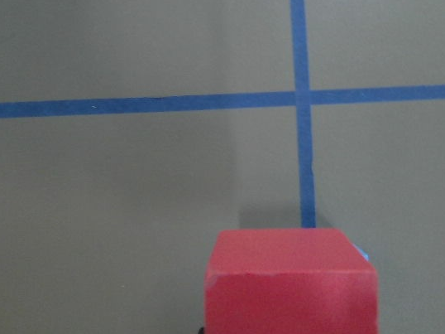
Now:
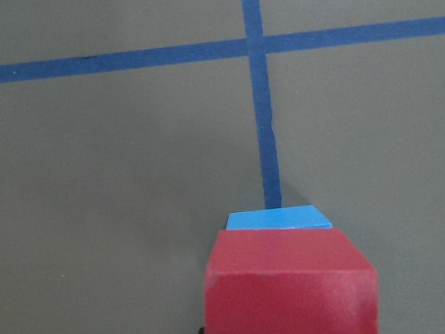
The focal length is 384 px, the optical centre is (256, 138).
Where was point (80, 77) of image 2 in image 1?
[151, 114]
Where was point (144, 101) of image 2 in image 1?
[205, 138]
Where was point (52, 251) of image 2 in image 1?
[115, 264]
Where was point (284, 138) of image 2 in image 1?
[321, 178]
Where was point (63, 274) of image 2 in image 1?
[123, 285]
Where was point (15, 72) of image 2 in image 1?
[94, 106]
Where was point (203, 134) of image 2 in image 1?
[253, 170]
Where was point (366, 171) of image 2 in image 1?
[387, 210]
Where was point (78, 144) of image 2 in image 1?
[146, 172]
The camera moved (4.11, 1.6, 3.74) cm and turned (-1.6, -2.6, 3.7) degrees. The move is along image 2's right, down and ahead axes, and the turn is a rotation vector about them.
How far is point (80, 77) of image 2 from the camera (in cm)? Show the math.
Match in image 1: (151, 114)
Lens distortion: small
With the camera's turn undone = (151, 114) rotated by (1.6, 2.6, -3.7) degrees = (168, 110)
Parallax in x = 168 − 80 = 88 px
Pixels from centre = 168 − 256 = -88 px
Depth = (focal length × move right − pixels from centre × move ahead) / parallax = (384 × 4.11 − (-88) × 3.74) / 88 = (1578.24 − (-329.12)) / 88 = 1907.36 / 88 = 21.7 cm
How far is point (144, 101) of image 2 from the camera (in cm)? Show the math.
Match in image 1: (205, 138)
Lens distortion: small
With the camera's turn undone = (205, 138) rotated by (1.6, 2.6, -3.7) degrees = (222, 130)
Parallax in x = 222 − 144 = 78 px
Pixels from centre = 222 − 256 = -34 px
Depth = (focal length × move right − pixels from centre × move ahead) / parallax = (384 × 4.11 − (-34) × 3.74) / 78 = (1578.24 − (-127.16)) / 78 = 1705.4 / 78 = 21.9 cm
